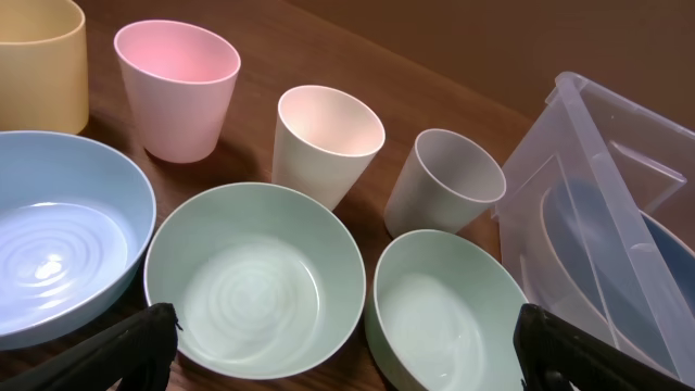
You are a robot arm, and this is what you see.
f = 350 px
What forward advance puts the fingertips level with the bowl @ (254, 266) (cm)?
12.5cm
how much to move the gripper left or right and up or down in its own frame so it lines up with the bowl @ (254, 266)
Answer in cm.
6.4cm to the left, then 7.8cm down
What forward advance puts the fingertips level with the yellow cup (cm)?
15.4cm
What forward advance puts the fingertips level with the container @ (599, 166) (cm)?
14.0cm
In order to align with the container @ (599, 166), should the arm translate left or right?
Right
